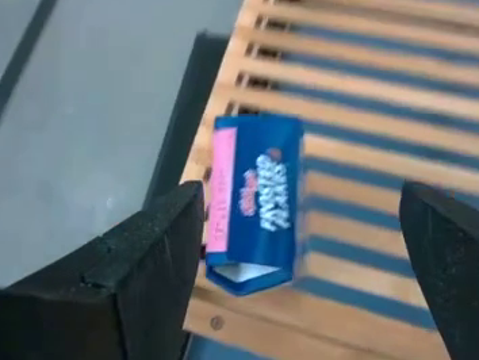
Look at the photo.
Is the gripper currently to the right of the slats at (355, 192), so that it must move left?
no
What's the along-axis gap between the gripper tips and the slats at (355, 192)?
17.3 cm
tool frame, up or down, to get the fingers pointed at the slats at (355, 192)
down
